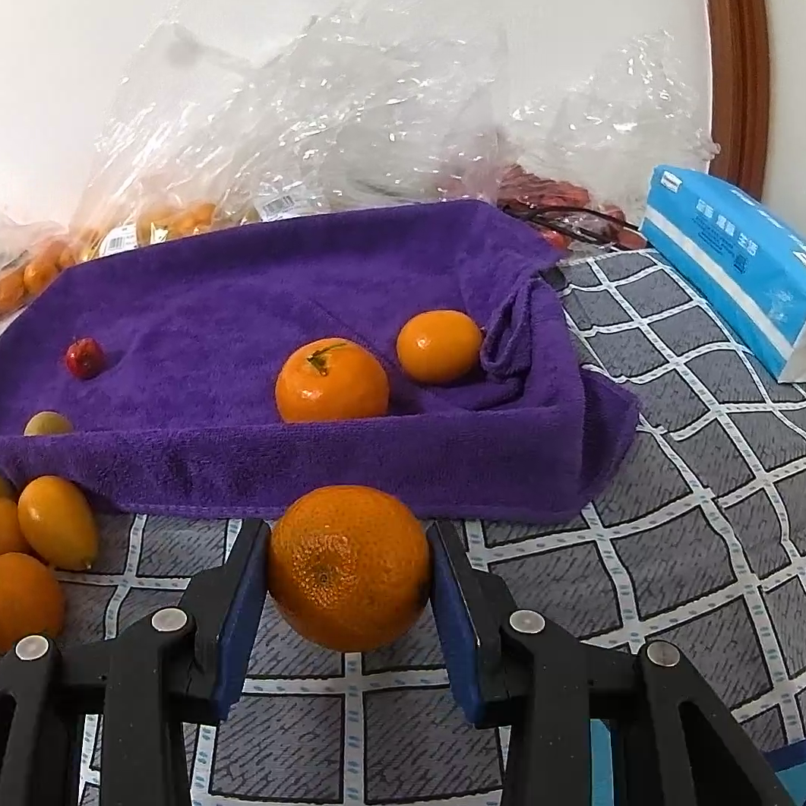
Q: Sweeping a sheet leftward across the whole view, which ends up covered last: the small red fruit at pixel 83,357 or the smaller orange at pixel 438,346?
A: the small red fruit
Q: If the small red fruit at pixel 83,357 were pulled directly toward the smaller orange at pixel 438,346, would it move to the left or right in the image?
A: right
